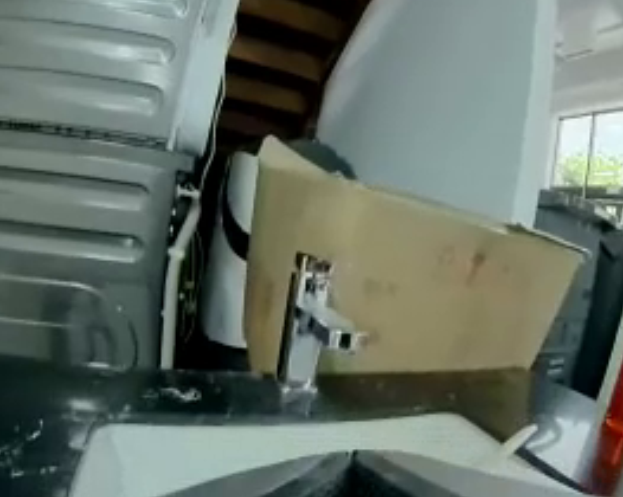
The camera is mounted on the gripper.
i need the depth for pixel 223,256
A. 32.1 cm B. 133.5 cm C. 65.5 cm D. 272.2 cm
B. 133.5 cm
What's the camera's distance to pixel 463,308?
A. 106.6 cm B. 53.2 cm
B. 53.2 cm
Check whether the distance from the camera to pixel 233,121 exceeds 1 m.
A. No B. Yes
B. Yes
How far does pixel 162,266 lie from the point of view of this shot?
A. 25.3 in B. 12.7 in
A. 25.3 in
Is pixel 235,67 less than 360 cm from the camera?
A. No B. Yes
B. Yes
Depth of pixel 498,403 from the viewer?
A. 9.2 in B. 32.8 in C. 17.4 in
C. 17.4 in
